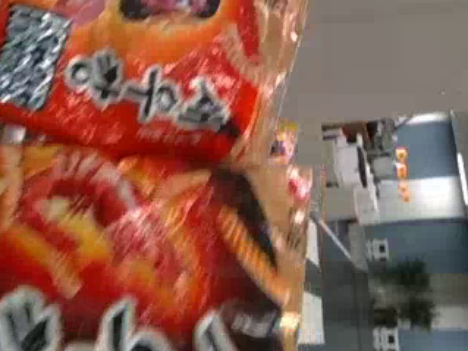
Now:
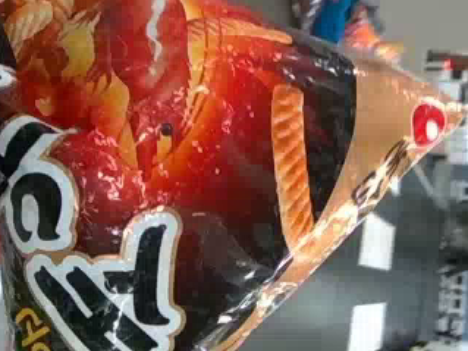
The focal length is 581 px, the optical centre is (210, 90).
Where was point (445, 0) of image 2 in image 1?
[328, 81]
